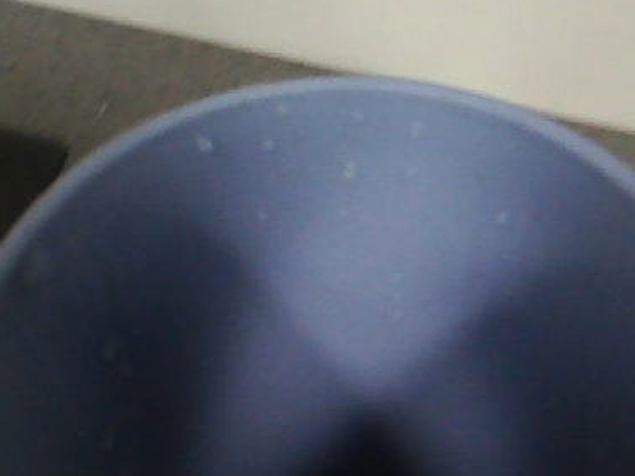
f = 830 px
Question: Which of point 41,79 and point 121,277 is the camera farther from?
Answer: Point 41,79.

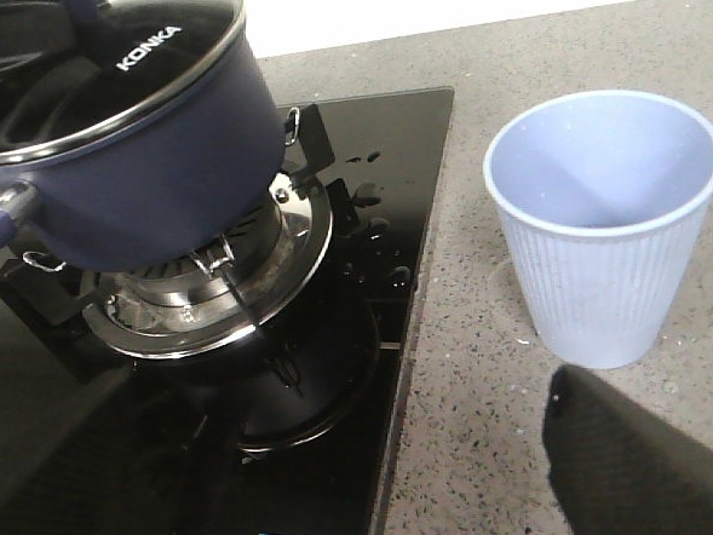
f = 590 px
Question: Which of point 561,73 and point 413,50 is the camera farther from?
Answer: Point 413,50.

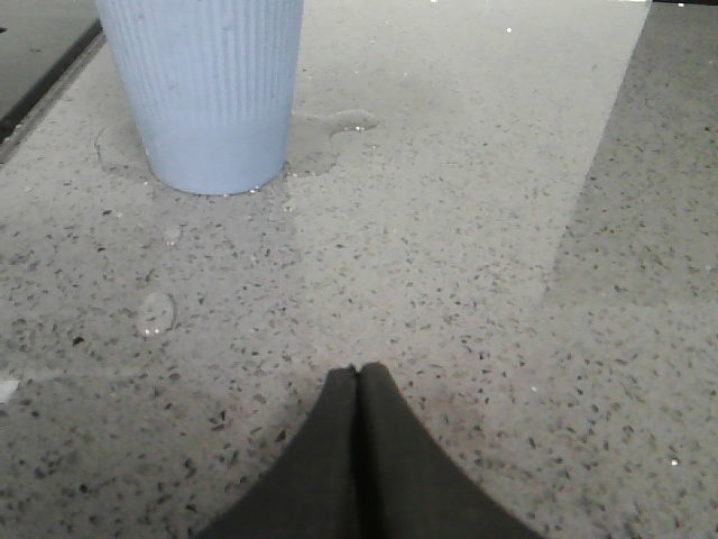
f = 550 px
Question: Which of point 562,321 and point 146,405 is the camera farther from?
Answer: Point 562,321.

